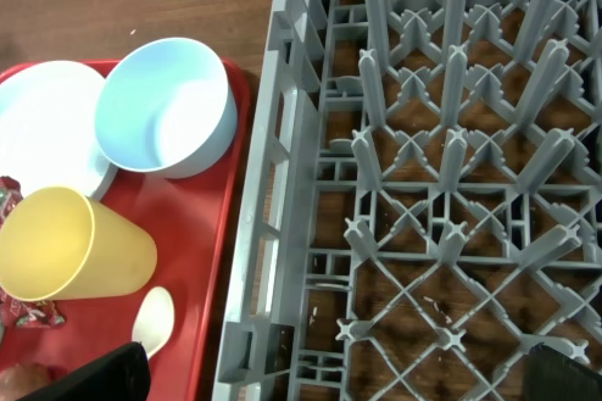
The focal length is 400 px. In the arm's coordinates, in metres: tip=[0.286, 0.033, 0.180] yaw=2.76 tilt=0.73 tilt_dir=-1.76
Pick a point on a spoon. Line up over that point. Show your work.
Spoon: pixel (154, 322)
Where the gripper would land: (384, 343)
Gap right in the image ≈ -0.182 m
Gap up in the image ≈ 0.013 m
Image right, in the arm's axes = (cos(yaw), sin(yaw)) = (cos(2.76), sin(2.76)) = (-0.928, 0.372)
Image up, in the arm's axes = (-sin(yaw), cos(yaw)) = (-0.372, -0.928)
Move = gap right × image right + gap up × image up = -0.182 × (-0.928, 0.372) + 0.013 × (-0.372, -0.928) = (0.164, -0.080) m
Goal = tip + move = (0.286, 0.033) + (0.164, -0.080) = (0.450, -0.047) m
Length of the move = √(0.164² + (-0.080)²) = 0.182 m
Lined up to begin with (within 0.02 m)? 0.182 ≥ 0.02, so no
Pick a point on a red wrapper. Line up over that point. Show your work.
Red wrapper: pixel (24, 315)
Where the gripper would land: (384, 343)
Gap right in the image ≈ -0.285 m
Gap up in the image ≈ 0.018 m
Image right, in the arm's axes = (cos(yaw), sin(yaw)) = (cos(2.76), sin(2.76)) = (-0.928, 0.372)
Image up, in the arm's axes = (-sin(yaw), cos(yaw)) = (-0.372, -0.928)
Move = gap right × image right + gap up × image up = -0.285 × (-0.928, 0.372) + 0.018 × (-0.372, -0.928) = (0.258, -0.123) m
Goal = tip + move = (0.286, 0.033) + (0.258, -0.123) = (0.544, -0.090) m
Length of the move = √(0.258² + (-0.123)²) = 0.286 m
Lined up to begin with (within 0.02 m)? 0.286 ≥ 0.02, so no
